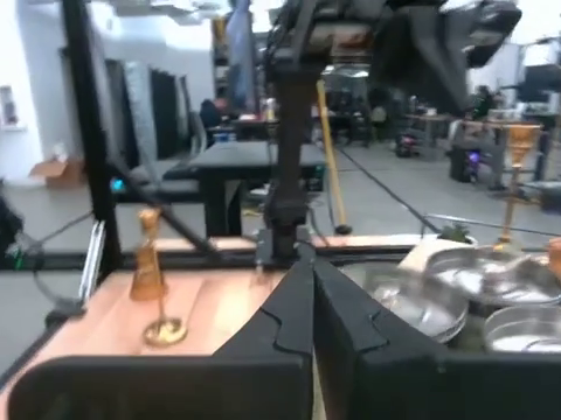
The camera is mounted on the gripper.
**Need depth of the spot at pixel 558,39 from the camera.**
It's about 4.574 meters away.

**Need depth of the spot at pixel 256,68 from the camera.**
It's about 1.251 meters away.

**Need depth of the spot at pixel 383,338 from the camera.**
It's about 0.063 meters away.

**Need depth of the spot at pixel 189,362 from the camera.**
It's about 0.035 meters away.

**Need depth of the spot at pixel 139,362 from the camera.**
It's about 0.035 meters away.

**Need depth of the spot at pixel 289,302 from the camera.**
It's about 0.076 meters away.

